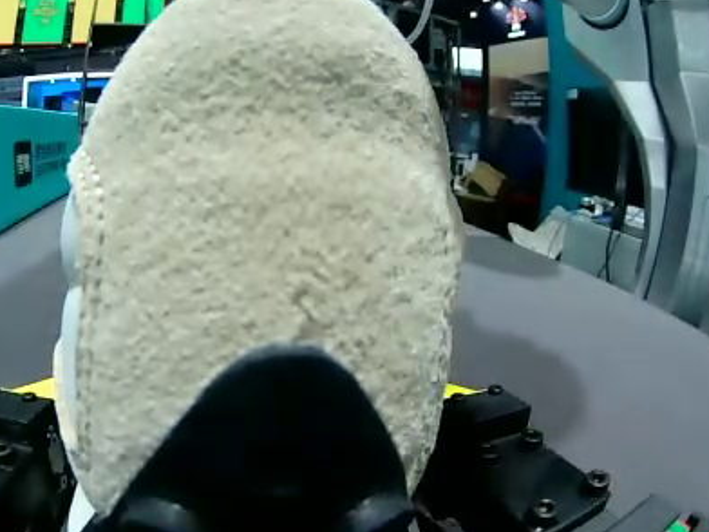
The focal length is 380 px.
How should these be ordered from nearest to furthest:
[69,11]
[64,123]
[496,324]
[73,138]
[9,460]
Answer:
[9,460] → [496,324] → [64,123] → [73,138] → [69,11]

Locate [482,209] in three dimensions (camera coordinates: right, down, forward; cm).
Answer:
(137.0, -56.5, 387.5)

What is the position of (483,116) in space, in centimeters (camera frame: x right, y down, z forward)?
(172.5, -180.6, 441.8)

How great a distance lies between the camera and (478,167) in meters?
4.209

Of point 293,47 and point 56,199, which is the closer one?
point 293,47

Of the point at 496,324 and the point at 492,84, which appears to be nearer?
the point at 496,324

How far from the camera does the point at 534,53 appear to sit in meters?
3.572

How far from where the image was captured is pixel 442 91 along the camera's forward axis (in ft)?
8.553

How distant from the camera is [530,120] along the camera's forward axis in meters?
3.787

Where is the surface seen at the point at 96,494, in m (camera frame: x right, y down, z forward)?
(-0.037, 0.037, 0.041)

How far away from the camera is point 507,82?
400.4cm

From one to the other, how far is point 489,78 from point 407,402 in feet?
16.786

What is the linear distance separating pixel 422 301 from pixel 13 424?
77 mm

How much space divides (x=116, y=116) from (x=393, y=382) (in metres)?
0.056

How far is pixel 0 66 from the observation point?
9.814 ft

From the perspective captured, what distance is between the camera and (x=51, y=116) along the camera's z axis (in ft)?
1.257

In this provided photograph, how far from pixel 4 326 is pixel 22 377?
0.182 feet

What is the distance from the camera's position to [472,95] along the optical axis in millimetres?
4507

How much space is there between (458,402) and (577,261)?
3.976 ft

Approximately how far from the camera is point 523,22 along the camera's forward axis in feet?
11.731

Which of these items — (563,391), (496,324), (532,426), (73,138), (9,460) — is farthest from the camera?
(73,138)

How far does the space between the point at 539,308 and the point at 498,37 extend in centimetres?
500.0
